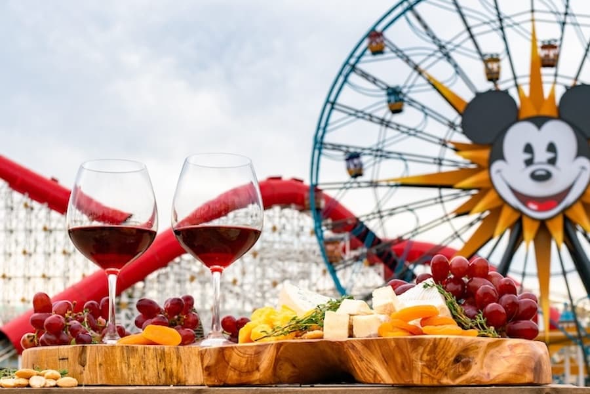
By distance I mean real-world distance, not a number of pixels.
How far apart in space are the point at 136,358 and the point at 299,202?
15.8 metres

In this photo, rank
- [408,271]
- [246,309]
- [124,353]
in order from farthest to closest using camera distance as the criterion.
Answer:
[246,309], [408,271], [124,353]

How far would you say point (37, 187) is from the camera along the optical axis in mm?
16062

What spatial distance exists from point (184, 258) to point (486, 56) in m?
6.65

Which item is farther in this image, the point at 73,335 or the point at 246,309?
the point at 246,309

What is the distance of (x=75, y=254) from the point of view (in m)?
17.3

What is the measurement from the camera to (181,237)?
1.48m

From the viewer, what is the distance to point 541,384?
113 centimetres

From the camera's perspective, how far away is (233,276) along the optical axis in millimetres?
18234

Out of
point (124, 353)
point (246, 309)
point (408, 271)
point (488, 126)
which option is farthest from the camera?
point (246, 309)

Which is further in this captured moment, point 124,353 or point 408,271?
point 408,271

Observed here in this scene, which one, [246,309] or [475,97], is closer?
[475,97]

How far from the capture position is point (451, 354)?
1051 mm

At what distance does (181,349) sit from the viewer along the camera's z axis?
4.74 ft

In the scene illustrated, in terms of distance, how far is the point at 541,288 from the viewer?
11.9m

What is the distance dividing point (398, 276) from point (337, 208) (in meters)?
2.61

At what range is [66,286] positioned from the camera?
1745 centimetres

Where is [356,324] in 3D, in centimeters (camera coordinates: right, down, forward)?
(8, 16, 116)

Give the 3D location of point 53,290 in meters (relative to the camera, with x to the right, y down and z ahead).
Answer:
(-4.47, 1.73, 17.06)

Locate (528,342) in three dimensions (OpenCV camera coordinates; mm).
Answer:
(284, 178, 1126)

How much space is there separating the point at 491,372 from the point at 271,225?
1748 centimetres

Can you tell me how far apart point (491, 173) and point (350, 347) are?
39.1ft

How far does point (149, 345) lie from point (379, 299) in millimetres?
427
